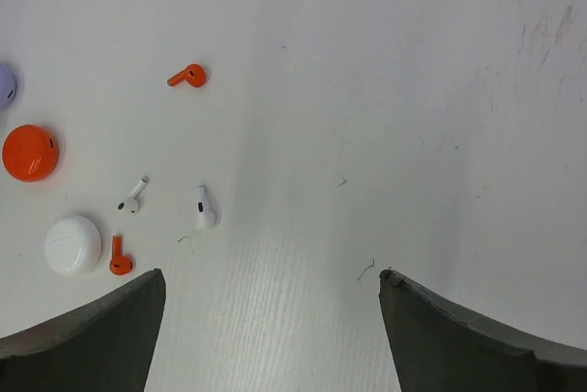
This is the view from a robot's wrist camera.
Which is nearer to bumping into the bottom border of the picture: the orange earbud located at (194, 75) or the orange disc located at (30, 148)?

The orange disc

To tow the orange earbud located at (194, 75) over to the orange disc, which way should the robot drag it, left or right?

Left

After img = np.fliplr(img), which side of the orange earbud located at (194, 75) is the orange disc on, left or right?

Right

